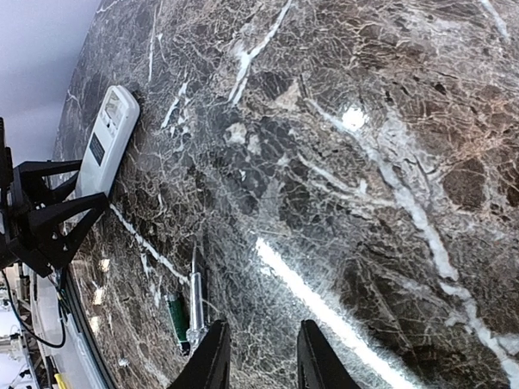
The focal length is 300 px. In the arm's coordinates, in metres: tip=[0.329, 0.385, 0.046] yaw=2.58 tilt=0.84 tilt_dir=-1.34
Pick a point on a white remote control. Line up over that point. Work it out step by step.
White remote control: at (120, 109)
Spot straight below the gripper: (311, 309)
Error right in the image ≈ -0.174 m
Error up in the image ≈ 0.129 m
Image right, in the arm's axes = (cos(yaw), sin(yaw)) = (cos(2.58), sin(2.58)) = (-0.846, 0.533)
Image up, in the arm's axes = (-sin(yaw), cos(yaw)) = (-0.533, -0.846)
Move = error right × image right + error up × image up = -0.174 × (-0.846, 0.533) + 0.129 × (-0.533, -0.846) = (0.078, -0.202) m
Target = tip + move = (0.329, 0.385) + (0.078, -0.202) = (0.407, 0.183) m
Distance to move = √(0.078² + (-0.202)²) = 0.217 m
Already lined up (within 0.02 m)? 0.217 ≥ 0.02, so no
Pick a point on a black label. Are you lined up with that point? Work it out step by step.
Black label: at (96, 150)
Spot straight below the gripper: (311, 309)
Error right in the image ≈ -0.212 m
Error up in the image ≈ 0.100 m
Image right, in the arm's axes = (cos(yaw), sin(yaw)) = (cos(2.58), sin(2.58)) = (-0.846, 0.533)
Image up, in the arm's axes = (-sin(yaw), cos(yaw)) = (-0.533, -0.846)
Move = error right × image right + error up × image up = -0.212 × (-0.846, 0.533) + 0.100 × (-0.533, -0.846) = (0.126, -0.198) m
Target = tip + move = (0.329, 0.385) + (0.126, -0.198) = (0.455, 0.187) m
Distance to move = √(0.126² + (-0.198)²) = 0.235 m
Lined up (within 0.02 m)? 0.235 ≥ 0.02, so no
